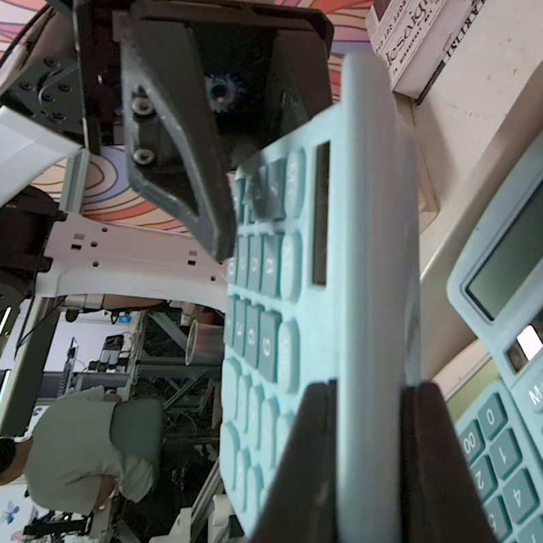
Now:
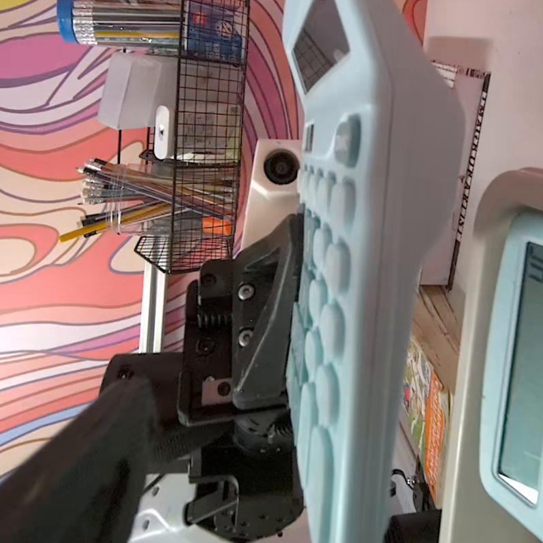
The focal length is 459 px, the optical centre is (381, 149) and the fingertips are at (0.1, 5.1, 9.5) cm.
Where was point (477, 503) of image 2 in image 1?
[431, 303]
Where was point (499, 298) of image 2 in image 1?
[532, 150]
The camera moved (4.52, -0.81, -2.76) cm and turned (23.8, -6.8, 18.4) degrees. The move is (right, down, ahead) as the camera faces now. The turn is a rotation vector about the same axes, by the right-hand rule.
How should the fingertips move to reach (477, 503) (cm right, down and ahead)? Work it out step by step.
In image 1: (431, 303)
Lens distortion: small
With the camera's turn undone = (431, 303) rotated by (-23.8, 6.8, -18.4) degrees = (606, 528)
Parallax in x = 606 - 477 = 129 px
Pixels from centre = 606 - 381 = 225 px
Depth = (focal length × move right - pixels from centre × move ahead) / parallax = (459 × 4.52 - 225 × (-2.76)) / 129 = (2074.68 - (-621)) / 129 = 2695.68 / 129 = 20.9 cm
Right of the camera ≈ 4.4 cm
Down from the camera ≈ 15.1 cm
Offset = (right, down, depth) - fingertips = (4.4, 15.1, 20.9) - (0.1, 5.1, 9.5) = (4.3, 10.0, 11.4) cm
Between the fingers? no
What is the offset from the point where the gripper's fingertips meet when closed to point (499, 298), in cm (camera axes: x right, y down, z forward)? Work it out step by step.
In image 1: (532, 150)
Lens distortion: small
With the camera's turn undone = (532, 150) rotated by (-23.8, 6.8, -18.4) degrees = (633, 288)
Parallax in x = 633 - 499 = 134 px
Pixels from centre = 633 - 381 = 252 px
Depth = (focal length × move right - pixels from centre × move ahead) / parallax = (459 × 4.52 - 252 × (-2.76)) / 134 = (2074.68 - (-695.52)) / 134 = 2770.2 / 134 = 20.7 cm
Right of the camera ≈ 5.3 cm
Down from the camera ≈ 6.3 cm
Offset = (right, down, depth) - fingertips = (5.3, 6.3, 20.7) - (0.1, 5.1, 9.5) = (5.2, 1.2, 11.2) cm
Between the fingers? no
